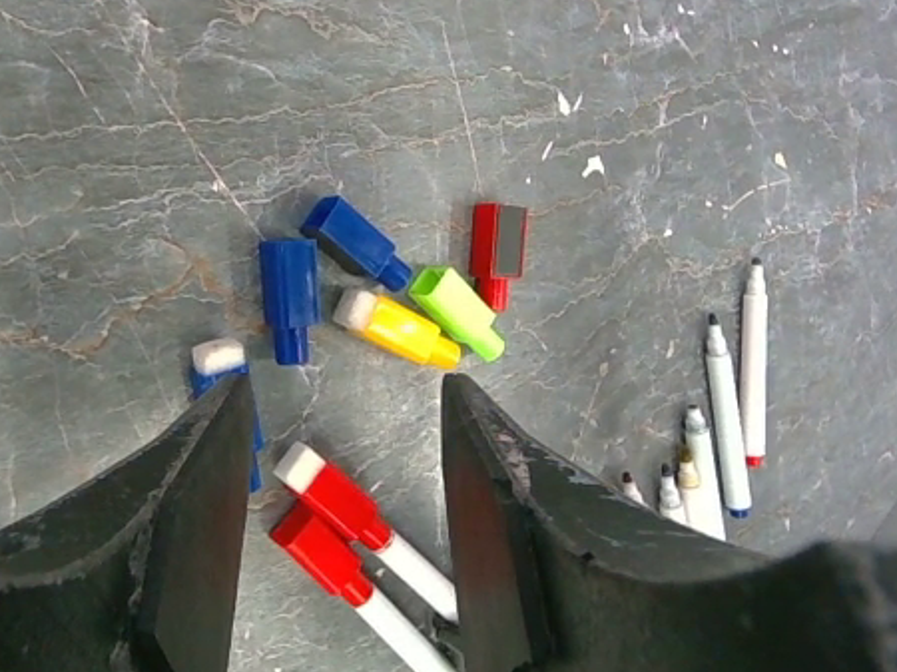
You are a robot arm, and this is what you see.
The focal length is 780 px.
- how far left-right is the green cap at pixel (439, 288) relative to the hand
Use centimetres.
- 2.7 cm right.
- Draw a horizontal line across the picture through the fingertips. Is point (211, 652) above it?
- Nope.
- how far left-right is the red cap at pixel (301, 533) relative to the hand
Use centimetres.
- 1.3 cm left.
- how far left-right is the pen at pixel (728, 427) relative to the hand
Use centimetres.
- 15.1 cm right.
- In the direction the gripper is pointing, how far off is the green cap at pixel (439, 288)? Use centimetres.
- 6.5 cm.
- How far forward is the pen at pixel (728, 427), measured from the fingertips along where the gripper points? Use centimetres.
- 7.4 cm.
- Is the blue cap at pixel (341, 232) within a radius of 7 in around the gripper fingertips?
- Yep.
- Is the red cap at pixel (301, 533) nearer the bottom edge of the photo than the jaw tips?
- Yep.
